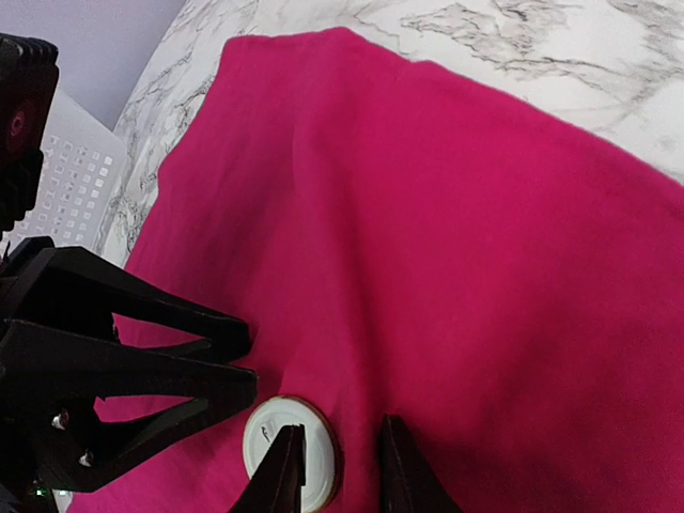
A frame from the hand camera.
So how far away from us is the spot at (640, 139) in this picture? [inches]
~2.8 in
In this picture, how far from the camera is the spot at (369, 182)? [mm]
~120 mm
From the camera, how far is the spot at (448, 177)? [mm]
~104 mm
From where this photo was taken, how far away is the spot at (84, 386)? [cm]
~8.0 cm
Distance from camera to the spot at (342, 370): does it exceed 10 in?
no
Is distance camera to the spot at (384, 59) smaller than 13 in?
yes
